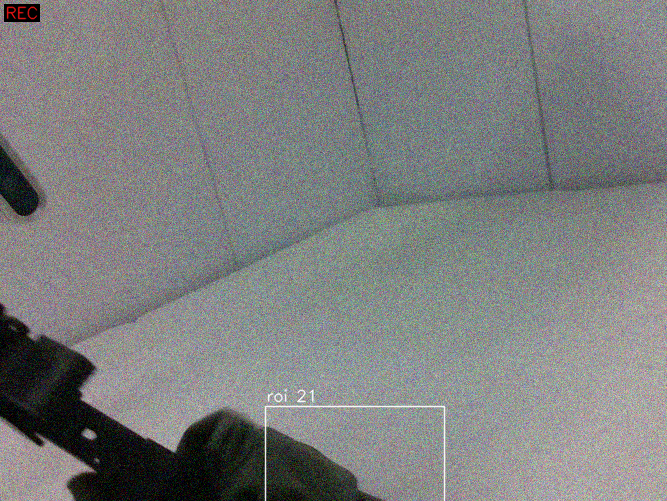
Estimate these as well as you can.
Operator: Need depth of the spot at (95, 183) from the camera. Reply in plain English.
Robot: The spot at (95, 183) lies at roughly 91.7 cm from the camera.
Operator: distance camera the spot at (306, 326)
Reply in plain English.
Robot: The spot at (306, 326) is at a depth of 70.5 cm.
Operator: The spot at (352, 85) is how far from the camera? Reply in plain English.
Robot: The spot at (352, 85) is at a depth of 127.5 cm.
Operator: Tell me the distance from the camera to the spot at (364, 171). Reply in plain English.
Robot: The depth of the spot at (364, 171) is 131.0 cm.
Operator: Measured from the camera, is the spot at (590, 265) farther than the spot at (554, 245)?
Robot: No.
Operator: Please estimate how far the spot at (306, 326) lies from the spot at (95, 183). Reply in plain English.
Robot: Going straight from the spot at (306, 326) to the spot at (95, 183) covers 42.2 cm.
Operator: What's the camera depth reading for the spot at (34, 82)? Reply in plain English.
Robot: The depth of the spot at (34, 82) is 85.7 cm.
